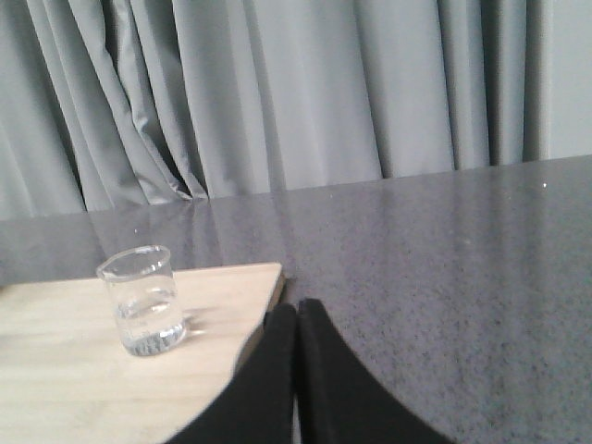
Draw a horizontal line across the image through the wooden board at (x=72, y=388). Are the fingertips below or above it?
above
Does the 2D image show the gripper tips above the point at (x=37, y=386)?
yes
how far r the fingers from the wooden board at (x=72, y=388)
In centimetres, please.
24.3 centimetres
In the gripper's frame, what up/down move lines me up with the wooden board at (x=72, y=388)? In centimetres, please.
down: 13.8 centimetres
